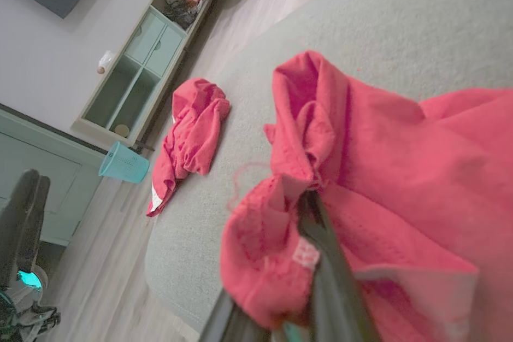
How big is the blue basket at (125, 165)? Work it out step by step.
Physical size ≈ 20.6 cm
Edges: (118, 178), (133, 152)
Size in the image = sqrt((133 - 118)^2 + (178 - 152)^2) = 30 px
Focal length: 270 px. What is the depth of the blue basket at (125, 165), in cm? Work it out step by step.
Distance = focal length * physical size / size in the image = 270 * 20.6 / 30 = 185.4 cm
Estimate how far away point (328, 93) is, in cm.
11.4
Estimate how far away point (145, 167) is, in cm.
190.9
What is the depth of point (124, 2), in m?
2.185
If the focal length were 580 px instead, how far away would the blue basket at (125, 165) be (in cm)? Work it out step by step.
Distance = focal length * physical size / size in the image = 580 * 20.6 / 30 = 398.3 cm
